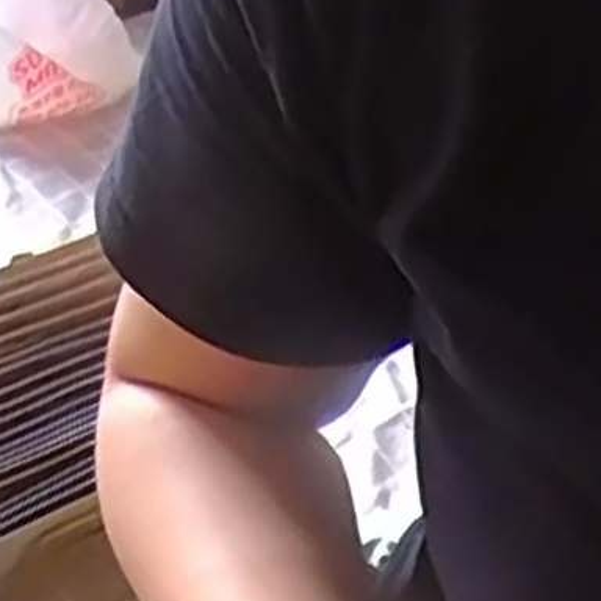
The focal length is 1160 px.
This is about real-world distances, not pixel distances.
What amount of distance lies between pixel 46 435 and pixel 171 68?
31.5 cm

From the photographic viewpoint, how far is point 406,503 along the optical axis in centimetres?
78.2

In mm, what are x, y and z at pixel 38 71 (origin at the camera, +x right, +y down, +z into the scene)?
(-249, -218, 1104)

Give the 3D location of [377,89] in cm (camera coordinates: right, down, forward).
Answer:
(1.7, -4.7, 26.9)

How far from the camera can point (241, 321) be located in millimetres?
367

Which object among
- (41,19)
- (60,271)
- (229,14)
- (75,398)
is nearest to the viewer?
(229,14)

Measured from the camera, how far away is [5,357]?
636mm

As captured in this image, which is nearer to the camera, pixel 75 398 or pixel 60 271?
pixel 75 398

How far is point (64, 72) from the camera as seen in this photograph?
114.2 cm

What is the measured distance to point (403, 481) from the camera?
0.79m

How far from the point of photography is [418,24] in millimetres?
258

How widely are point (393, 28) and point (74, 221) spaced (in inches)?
31.08

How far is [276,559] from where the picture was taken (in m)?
0.35

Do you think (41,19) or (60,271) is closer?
(60,271)

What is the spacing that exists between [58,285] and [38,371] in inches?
2.46

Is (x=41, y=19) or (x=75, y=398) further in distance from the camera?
(x=41, y=19)

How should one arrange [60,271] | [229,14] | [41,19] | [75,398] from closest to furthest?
[229,14] < [75,398] < [60,271] < [41,19]

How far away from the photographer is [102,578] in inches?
26.82

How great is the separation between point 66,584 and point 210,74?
0.44 m

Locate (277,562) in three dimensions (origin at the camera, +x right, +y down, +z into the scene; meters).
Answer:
(-0.007, 0.080, 0.353)

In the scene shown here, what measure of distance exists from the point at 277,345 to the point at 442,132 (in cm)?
12.9

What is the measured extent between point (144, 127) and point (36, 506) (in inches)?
11.21

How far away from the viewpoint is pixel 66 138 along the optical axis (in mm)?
1125
